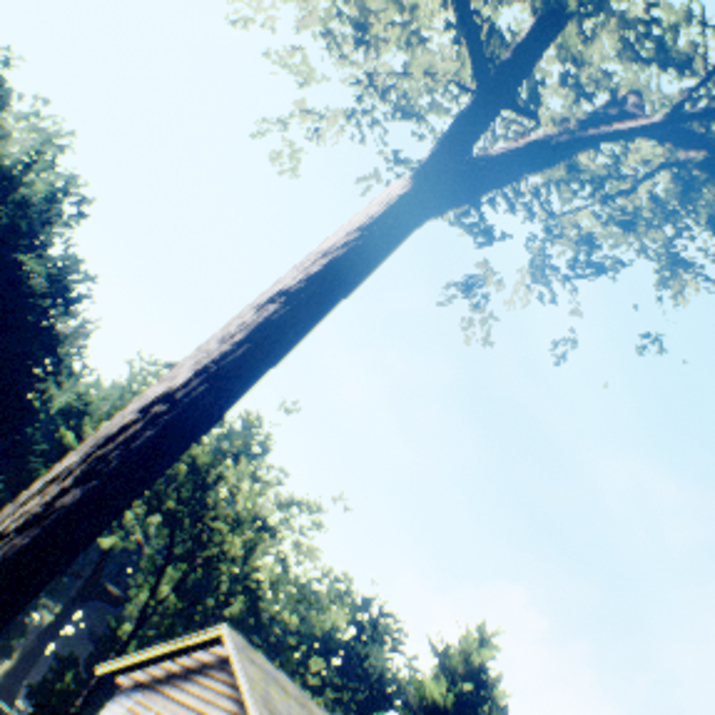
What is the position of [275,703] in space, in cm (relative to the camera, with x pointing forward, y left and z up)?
(2013, 171, -797)

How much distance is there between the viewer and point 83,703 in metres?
55.1

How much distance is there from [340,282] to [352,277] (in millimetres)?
146

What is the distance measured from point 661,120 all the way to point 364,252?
13.8ft

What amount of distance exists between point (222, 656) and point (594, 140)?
18.6 meters

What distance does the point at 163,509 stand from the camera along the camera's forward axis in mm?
57702

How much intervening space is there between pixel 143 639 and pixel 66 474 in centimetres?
7628

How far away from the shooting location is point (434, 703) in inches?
2490

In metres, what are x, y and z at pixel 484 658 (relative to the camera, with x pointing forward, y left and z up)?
(65.28, -10.68, -23.50)

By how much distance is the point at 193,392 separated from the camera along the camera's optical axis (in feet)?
21.3

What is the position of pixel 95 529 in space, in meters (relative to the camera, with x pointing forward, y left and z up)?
(6.07, 1.77, -1.15)

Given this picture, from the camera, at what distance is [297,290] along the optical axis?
7.12m

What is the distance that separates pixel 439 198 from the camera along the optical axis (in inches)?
317

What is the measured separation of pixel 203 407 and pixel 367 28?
3555 millimetres

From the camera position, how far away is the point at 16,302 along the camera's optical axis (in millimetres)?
63848

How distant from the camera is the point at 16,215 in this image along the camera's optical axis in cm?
6663

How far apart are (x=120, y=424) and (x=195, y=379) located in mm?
626

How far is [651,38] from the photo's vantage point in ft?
41.8
